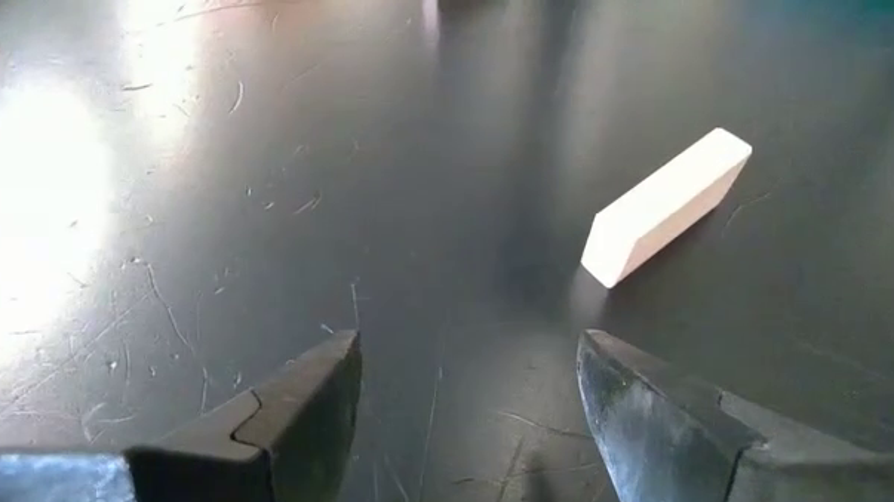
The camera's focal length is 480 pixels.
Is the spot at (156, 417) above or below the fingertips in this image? below
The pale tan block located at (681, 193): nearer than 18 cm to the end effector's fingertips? yes
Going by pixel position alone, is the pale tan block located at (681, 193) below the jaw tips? no
